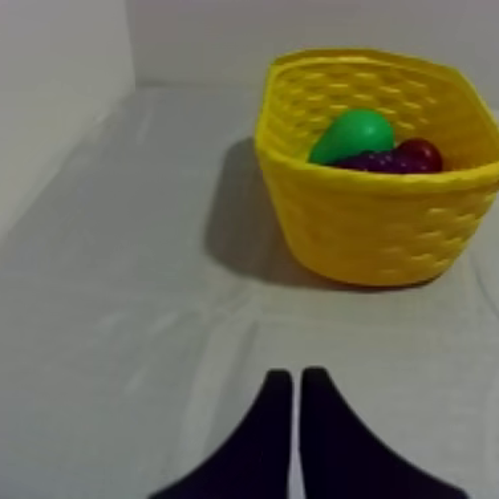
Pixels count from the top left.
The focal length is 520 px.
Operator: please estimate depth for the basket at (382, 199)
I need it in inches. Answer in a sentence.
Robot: In this image, the depth of the basket at (382, 199) is roughly 12.6 inches.
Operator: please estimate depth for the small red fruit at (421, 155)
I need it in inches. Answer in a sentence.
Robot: In this image, the depth of the small red fruit at (421, 155) is roughly 17.6 inches.
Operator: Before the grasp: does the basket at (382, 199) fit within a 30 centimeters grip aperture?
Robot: Yes
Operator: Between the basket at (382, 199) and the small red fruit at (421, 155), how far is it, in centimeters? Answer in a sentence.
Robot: The distance of the small red fruit at (421, 155) from the basket at (382, 199) is about 15.3 centimeters.
